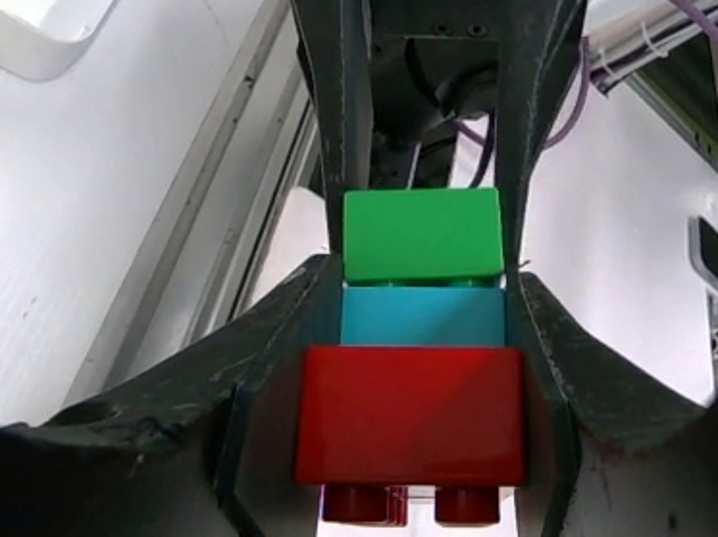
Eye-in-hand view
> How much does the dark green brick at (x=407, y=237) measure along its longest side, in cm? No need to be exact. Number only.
3
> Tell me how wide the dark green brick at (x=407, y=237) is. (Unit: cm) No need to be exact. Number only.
2
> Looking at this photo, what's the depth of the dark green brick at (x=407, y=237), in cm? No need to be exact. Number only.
15
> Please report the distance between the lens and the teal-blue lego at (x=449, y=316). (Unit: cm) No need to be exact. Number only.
14
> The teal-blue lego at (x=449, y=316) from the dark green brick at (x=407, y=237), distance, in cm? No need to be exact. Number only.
2
